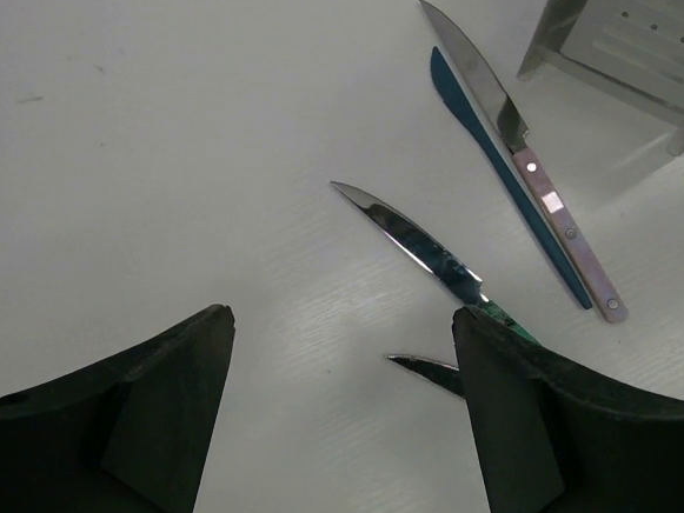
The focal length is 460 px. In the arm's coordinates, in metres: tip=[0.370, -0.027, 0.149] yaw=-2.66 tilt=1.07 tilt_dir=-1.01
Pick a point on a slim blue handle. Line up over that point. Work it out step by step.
Slim blue handle: pixel (444, 80)
Going straight down, the gripper lands at: (384, 323)
Gap right in the picture: about 0.043 m
Gap up in the picture: about 0.151 m
Picture right, in the arm's axes = (cos(yaw), sin(yaw)) = (cos(-2.66), sin(-2.66)) = (-0.886, -0.463)
Picture up, in the arm's axes = (-sin(yaw), cos(yaw)) = (0.463, -0.886)
Move = gap right * picture right + gap up * picture up = 0.043 * (-0.886, -0.463) + 0.151 * (0.463, -0.886) = (0.032, -0.154) m
Target = tip + move = (0.370, -0.027) + (0.032, -0.154) = (0.402, -0.181) m
Distance to move = sqrt(0.032^2 + (-0.154)^2) = 0.157 m
Lined up already (within 0.02 m)? 0.157 >= 0.02, so no
